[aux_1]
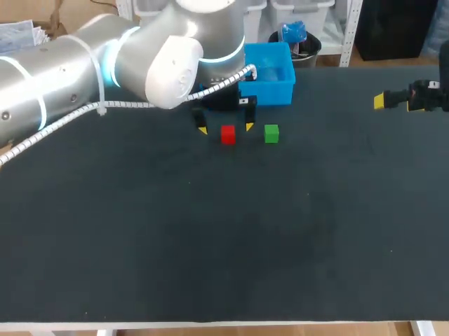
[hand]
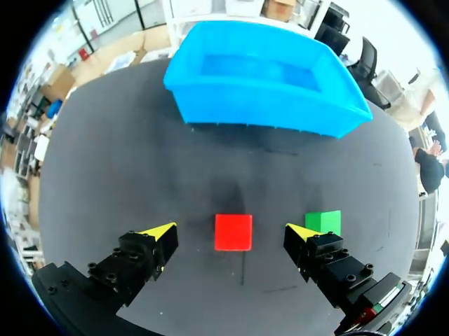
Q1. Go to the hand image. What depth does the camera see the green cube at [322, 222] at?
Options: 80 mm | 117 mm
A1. 117 mm

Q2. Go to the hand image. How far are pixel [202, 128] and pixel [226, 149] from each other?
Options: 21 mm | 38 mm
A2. 38 mm

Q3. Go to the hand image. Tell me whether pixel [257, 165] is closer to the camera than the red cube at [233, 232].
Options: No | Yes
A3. No

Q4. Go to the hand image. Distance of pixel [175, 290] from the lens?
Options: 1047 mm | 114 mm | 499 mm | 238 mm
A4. 114 mm

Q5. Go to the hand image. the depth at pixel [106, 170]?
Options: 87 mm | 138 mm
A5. 138 mm

